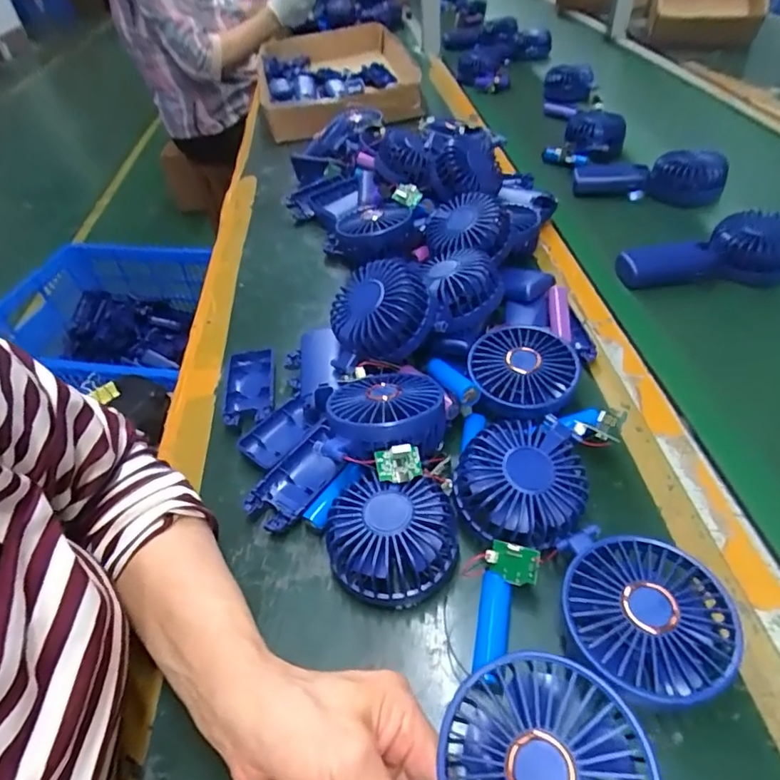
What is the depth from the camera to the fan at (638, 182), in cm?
66.1
